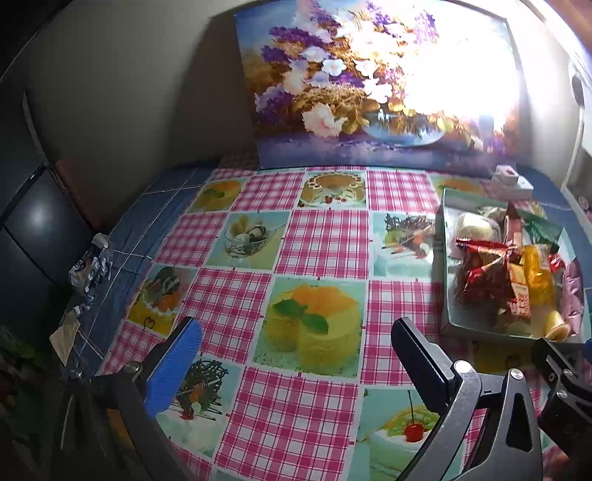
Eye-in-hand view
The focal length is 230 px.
Quick one: depth of the flower painting at (370, 85)?
(A) 201 mm
(B) 508 mm
(C) 319 mm
(D) 126 mm
=> (C) 319 mm
Quick one: depth of the table at (322, 244)?
(A) 73 mm
(B) 194 mm
(C) 315 mm
(D) 119 mm
=> (C) 315 mm
Quick one: depth of the point at (473, 343)?
(A) 114 mm
(B) 181 mm
=> (B) 181 mm
Quick one: depth of the point at (236, 390)?
(A) 209 mm
(B) 98 mm
=> (A) 209 mm
Quick one: depth of the point at (402, 129)?
(A) 353 mm
(B) 617 mm
(C) 1885 mm
(D) 1078 mm
=> (A) 353 mm
